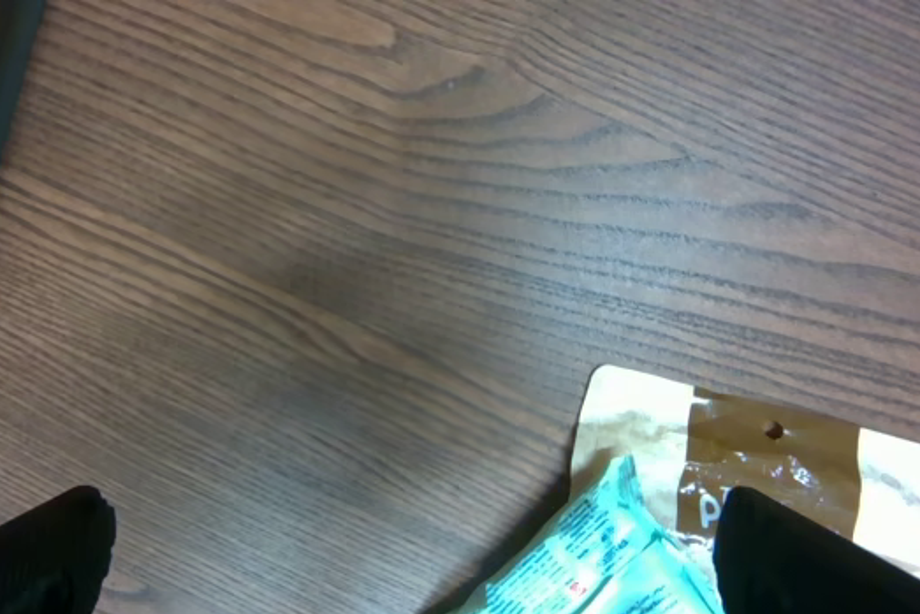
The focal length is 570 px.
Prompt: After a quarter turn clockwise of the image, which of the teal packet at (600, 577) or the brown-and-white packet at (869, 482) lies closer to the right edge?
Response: The brown-and-white packet

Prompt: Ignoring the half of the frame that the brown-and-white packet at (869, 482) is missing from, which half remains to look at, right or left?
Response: Right

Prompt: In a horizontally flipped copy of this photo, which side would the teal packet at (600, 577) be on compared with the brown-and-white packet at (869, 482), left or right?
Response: Right

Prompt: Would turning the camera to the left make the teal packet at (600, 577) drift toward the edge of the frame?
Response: Yes

